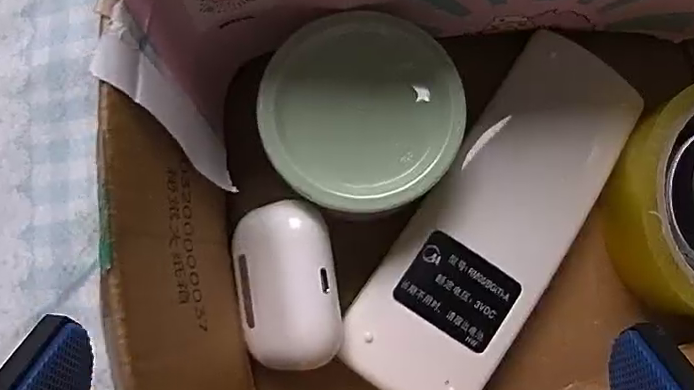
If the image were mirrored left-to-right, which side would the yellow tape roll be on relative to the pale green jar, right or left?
Left.
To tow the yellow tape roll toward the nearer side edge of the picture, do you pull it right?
Yes.
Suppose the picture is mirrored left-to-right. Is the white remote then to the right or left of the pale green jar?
Left.
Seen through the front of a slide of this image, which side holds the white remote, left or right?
Right.
